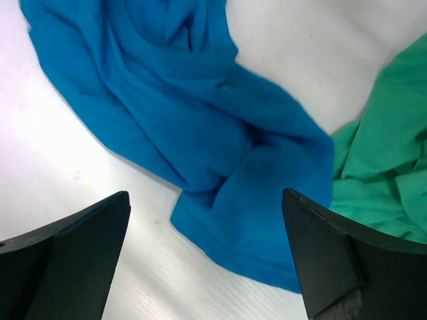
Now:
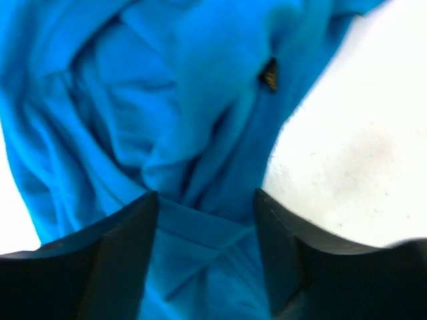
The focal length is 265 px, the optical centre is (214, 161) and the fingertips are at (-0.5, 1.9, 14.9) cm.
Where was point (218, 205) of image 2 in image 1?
[213, 46]
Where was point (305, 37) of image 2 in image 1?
out of view
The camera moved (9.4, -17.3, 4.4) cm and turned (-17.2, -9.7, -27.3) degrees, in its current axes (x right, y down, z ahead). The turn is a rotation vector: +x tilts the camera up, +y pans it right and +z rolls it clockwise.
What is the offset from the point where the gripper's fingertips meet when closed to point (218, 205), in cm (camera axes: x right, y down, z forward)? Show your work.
In image 1: (213, 46)
Lens distortion: small
With the camera's turn undone = (213, 46) rotated by (17.2, 9.7, 27.3) degrees = (349, -41)
Shift in y = -41 - 205 = -246 px
Pixels from centre = -41 - 161 = -202 px
Depth = (focal length × move down - pixels from centre × move ahead) / shift = (265 × (-17.3) - (-202) × 4.4) / (-246) = (-4584.5 - (-888.8)) / (-246) = -3695.7 / (-246) = 15.0 cm
Right of the camera = (x - centre x) × depth / focal length = (218 - 214) × 15.0 / 265 = 0.2 cm
Down from the camera = (y - centre y) × depth / focal length = (205 - 161) × 15.0 / 265 = 2.5 cm
Offset = (right, down, depth) - fingertips = (0.2, 2.5, 15.0) - (-0.5, 1.9, 14.9) = (0.7, 0.6, 0.1) cm
If I closed now, would that point be between the fingertips? yes
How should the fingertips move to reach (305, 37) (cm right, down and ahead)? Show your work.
In image 1: out of view, so can't triangulate
Estimated depth ≈ 13.3 cm
Right of the camera = (x - centre x) × depth / focal length = (305 - 214) × 13.3 / 265 = 4.6 cm
Down from the camera = (y - centre y) × depth / focal length = (37 - 161) × 13.3 / 265 = -6.2 cm
Offset = (right, down, depth) - fingertips = (4.6, -6.2, 13.3) - (-0.5, 1.9, 14.9) = (5.1, -8.1, -1.6) cm
If I closed now, would that point be between the fingertips? no
